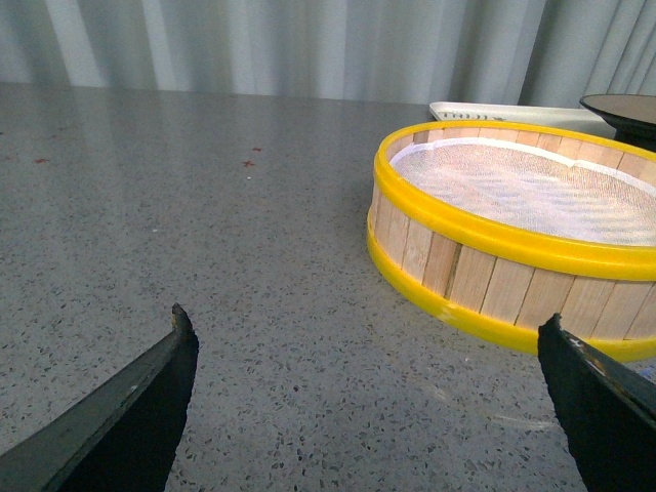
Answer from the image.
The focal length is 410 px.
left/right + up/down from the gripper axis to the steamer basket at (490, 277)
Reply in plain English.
In the gripper frame, pointing the fingers straight at the steamer basket at (490, 277) calls for a shift of 73 mm to the right and 44 mm down.
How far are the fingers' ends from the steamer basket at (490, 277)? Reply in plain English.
The steamer basket is located 126 mm from the end effector's fingertips.
